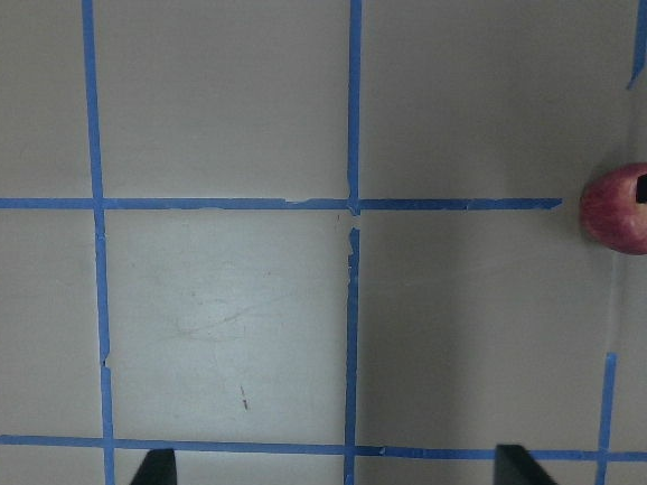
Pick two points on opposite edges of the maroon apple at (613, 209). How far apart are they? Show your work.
Actual span ≈ 6.5 cm
Edges: (613, 170), (613, 249)
Span in pixels = 249 − 170 = 79 px
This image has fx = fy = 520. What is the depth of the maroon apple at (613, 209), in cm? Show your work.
Depth = focal length × actual span ÷ span in pixels = 520 × 6.5 ÷ 79 = 42.8 cm
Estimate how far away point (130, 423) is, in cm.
51.2
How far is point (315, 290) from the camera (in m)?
0.484
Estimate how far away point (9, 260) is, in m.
0.494
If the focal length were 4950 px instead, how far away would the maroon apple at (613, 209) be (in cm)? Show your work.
Depth = focal length × actual span ÷ span in pixels = 4950 × 6.5 ÷ 79 = 407.3 cm
